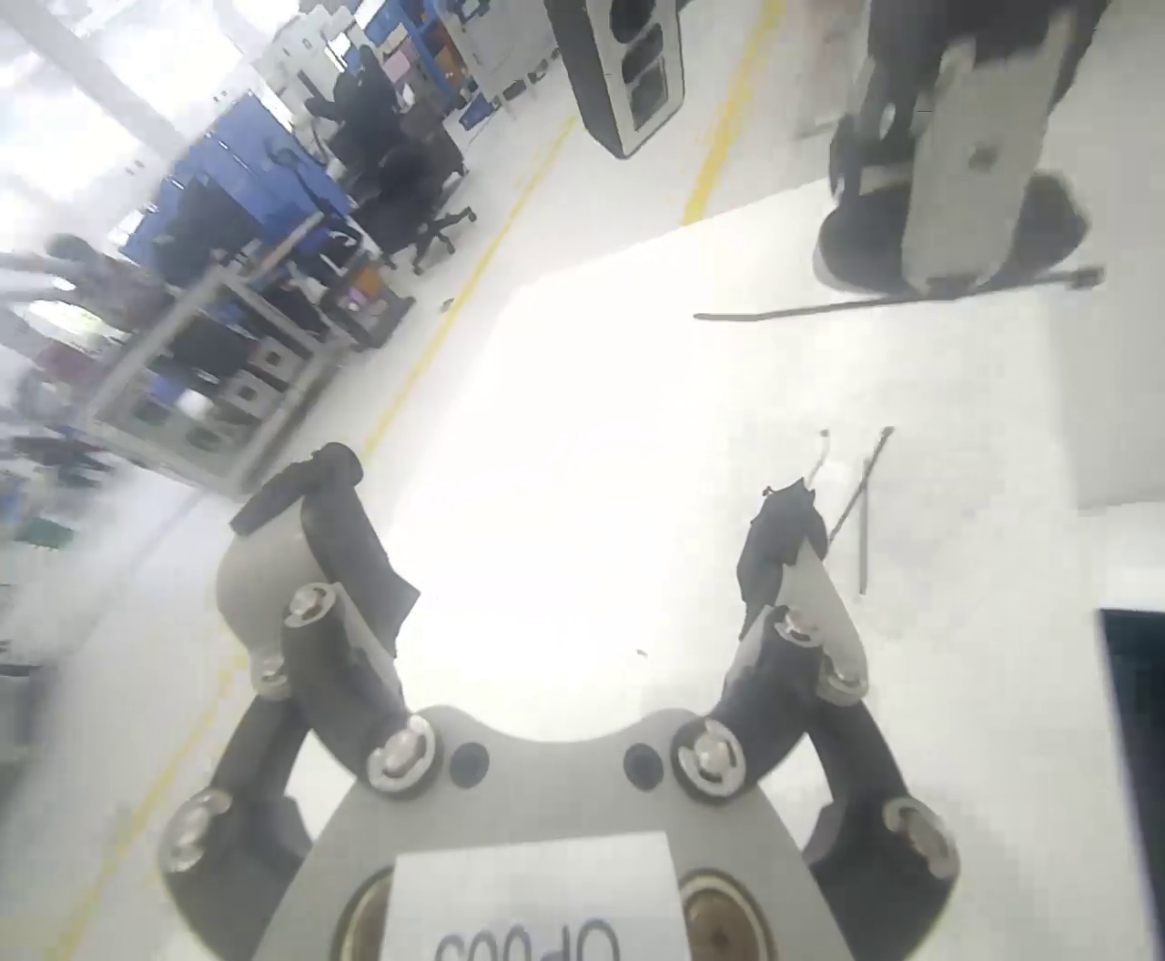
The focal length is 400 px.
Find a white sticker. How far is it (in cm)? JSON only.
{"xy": [584, 899], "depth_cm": 4.8}
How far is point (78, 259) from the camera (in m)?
2.371
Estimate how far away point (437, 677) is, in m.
0.371
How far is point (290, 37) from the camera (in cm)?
286.1
